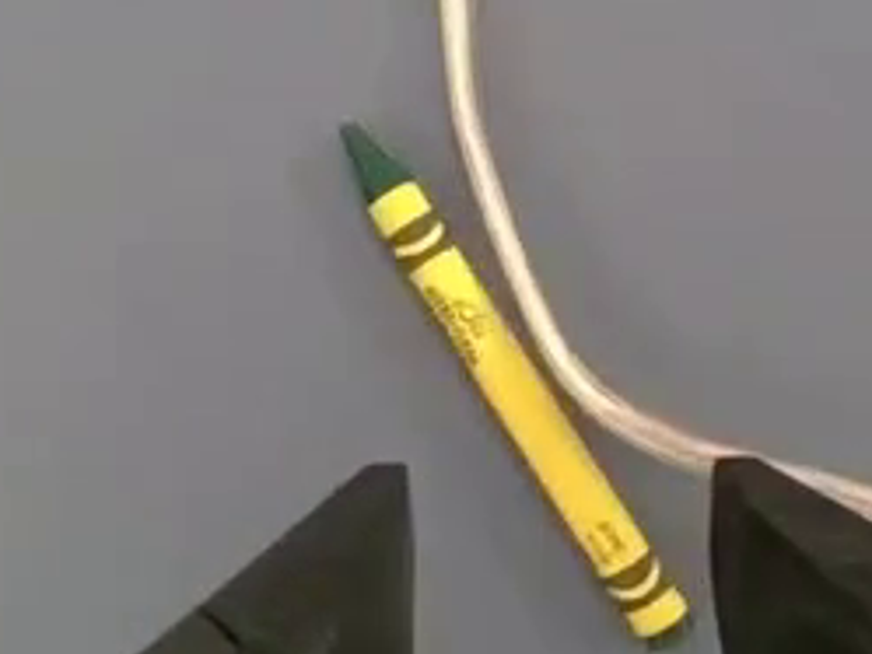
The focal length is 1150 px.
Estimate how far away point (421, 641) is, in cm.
17.6
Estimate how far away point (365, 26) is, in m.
0.182
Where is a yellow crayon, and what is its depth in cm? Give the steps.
Position in the image: (407, 222)
Edges: (345, 127), (671, 637)
Apparent size = √((671 − 345)² + (637 − 127)²) = 605 px
Real size ≈ 9.3 cm
Depth = focal length × real size ÷ apparent size = 1150 × 9.3 ÷ 605 = 17.7 cm
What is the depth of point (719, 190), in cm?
18.2
